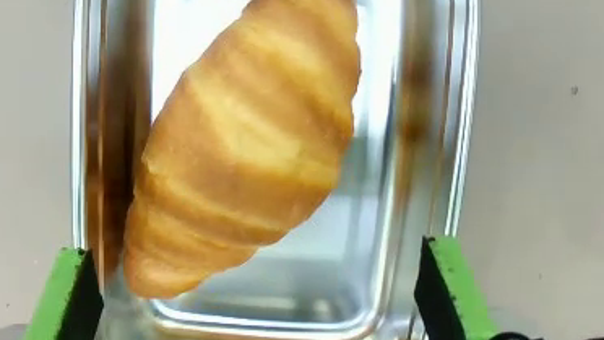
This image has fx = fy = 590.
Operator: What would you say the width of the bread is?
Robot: It measures about 64 mm.
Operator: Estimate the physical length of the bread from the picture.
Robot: 126 mm end to end.
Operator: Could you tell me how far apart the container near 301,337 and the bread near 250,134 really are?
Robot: Looks like 111 mm.
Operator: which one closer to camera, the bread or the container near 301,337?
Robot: Going with the bread.
